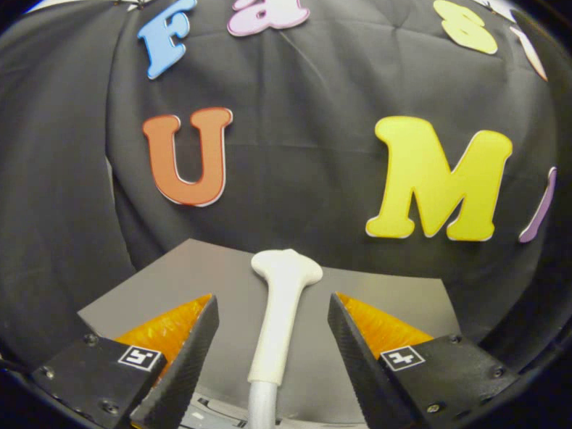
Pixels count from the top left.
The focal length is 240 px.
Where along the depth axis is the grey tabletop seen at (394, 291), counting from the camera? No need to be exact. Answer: Close to 14 inches.
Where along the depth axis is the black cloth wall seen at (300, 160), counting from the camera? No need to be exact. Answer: Close to 21 inches.
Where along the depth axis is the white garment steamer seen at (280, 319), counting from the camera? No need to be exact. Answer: Close to 9 inches.
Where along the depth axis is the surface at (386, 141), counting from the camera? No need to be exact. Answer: Close to 17 inches.
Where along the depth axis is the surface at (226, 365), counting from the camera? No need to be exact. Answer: Close to 8 inches.
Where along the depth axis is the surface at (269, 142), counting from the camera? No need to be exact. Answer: Close to 21 inches.
